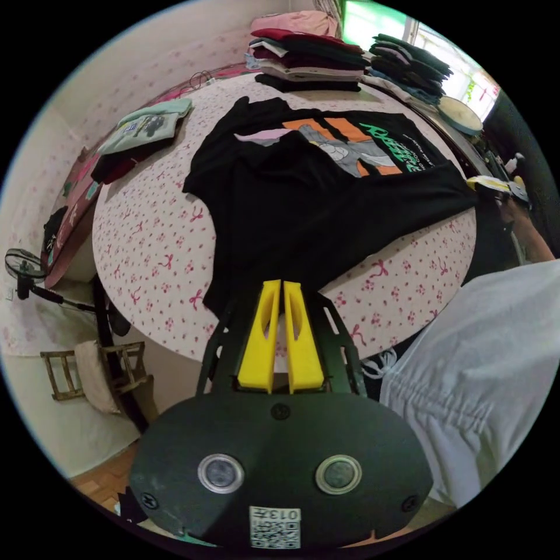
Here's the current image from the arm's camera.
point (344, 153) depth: 26.0 cm
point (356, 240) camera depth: 22.7 cm
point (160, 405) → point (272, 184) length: 180.4 cm
